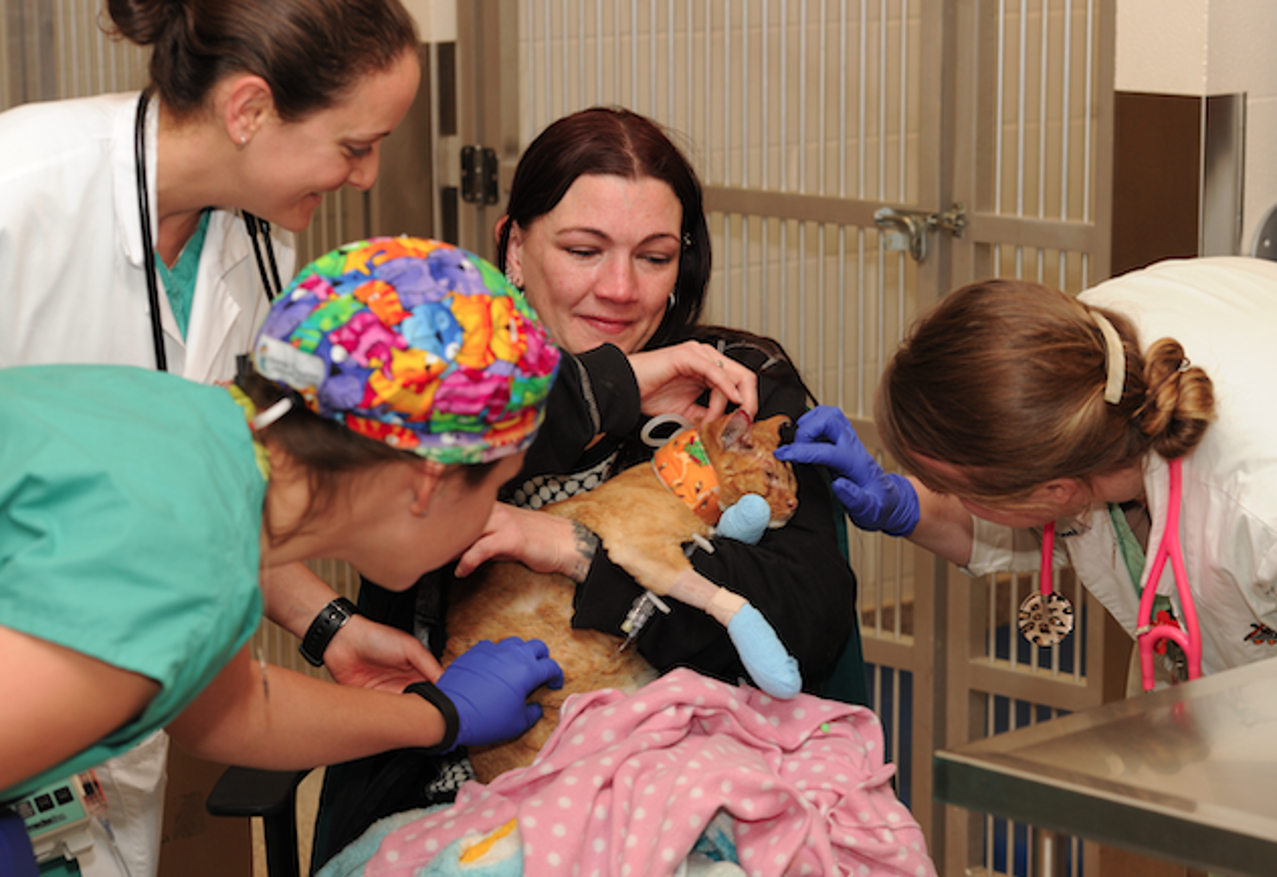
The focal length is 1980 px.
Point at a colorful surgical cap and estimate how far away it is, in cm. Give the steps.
Location: (411, 350)
Edges: (273, 306), (548, 391)
Span in the image = sqrt((548 - 273)**2 + (391 - 306)**2) = 288 px
Real span ~ 20.9 cm
Distance = focal length * real span / span in the image = 1980 * 20.9 / 288 = 143.7 cm
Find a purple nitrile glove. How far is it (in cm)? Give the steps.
Location: (853, 471)
Edges: (799, 419), (912, 530)
Span in the image = sqrt((912 - 799)**2 + (530 - 419)**2) = 158 px
Real span ~ 15.9 cm
Distance = focal length * real span / span in the image = 1980 * 15.9 / 158 = 199.3 cm
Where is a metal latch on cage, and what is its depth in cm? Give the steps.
Location: (916, 227)
Edges: (883, 231), (964, 221)
Span in the image = sqrt((964 - 883)**2 + (231 - 221)**2) = 82 px
Real span ~ 10.4 cm
Distance = focal length * real span / span in the image = 1980 * 10.4 / 82 = 251.1 cm
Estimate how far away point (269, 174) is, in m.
1.833
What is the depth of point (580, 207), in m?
2.043
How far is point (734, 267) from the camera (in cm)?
278.5
